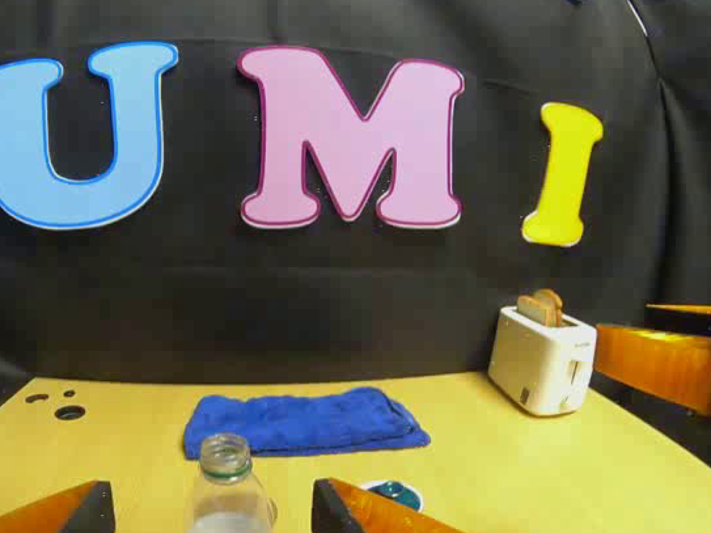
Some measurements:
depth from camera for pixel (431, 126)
63.0 cm
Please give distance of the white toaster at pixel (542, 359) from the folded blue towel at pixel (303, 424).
42.3 cm
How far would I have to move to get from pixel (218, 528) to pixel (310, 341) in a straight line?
48.1 cm
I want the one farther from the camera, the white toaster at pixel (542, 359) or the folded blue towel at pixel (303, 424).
the white toaster
